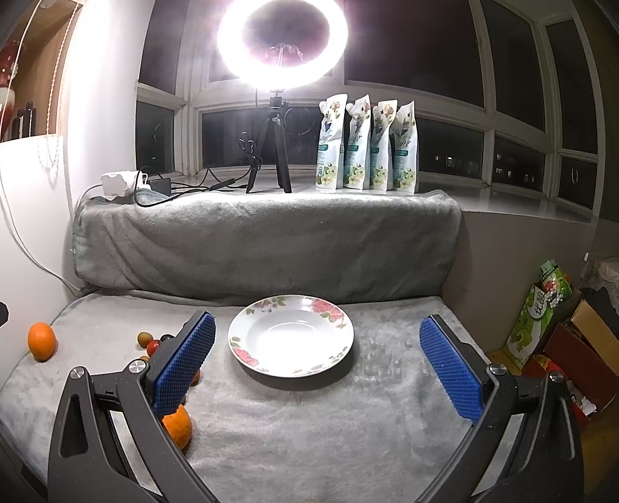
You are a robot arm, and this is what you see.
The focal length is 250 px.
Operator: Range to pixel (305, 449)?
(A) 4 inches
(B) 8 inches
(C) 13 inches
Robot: B
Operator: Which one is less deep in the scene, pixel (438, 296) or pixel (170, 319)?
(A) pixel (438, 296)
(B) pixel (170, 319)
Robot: B
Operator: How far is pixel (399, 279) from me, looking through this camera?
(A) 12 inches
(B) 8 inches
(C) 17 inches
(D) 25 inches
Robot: C
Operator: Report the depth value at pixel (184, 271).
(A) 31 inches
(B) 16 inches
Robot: B
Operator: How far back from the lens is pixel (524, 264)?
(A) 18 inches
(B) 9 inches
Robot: A
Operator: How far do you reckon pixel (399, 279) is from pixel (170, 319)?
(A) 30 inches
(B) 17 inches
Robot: B
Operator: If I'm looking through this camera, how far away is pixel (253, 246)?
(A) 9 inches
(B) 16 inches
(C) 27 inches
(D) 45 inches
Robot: B
